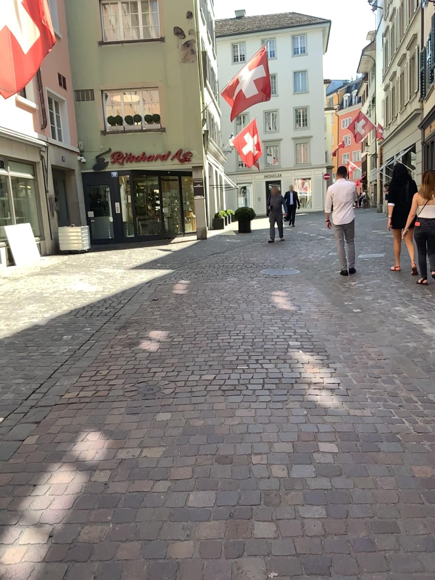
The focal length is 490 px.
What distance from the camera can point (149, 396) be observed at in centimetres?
339

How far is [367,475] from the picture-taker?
91.0 inches

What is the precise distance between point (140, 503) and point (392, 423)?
1.52 metres

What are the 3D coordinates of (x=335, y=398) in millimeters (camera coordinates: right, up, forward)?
(770, -728, 3199)

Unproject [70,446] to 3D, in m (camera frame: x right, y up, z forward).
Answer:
(-0.84, -0.90, 2.76)

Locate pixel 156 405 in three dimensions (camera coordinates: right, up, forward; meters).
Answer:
(-0.41, -0.78, 3.23)

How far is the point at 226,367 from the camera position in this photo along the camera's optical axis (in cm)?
388

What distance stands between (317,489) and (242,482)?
0.35 m

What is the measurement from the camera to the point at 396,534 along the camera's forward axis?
192cm

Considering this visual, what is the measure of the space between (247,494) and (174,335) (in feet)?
9.05

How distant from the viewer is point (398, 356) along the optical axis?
13.2 feet

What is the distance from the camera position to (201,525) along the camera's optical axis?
200 centimetres

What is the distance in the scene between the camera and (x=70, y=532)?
6.61 ft

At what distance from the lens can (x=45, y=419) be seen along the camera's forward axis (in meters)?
3.16

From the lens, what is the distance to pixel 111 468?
97.9 inches

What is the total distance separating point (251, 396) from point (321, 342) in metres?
1.38

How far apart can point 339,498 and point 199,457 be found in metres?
0.75
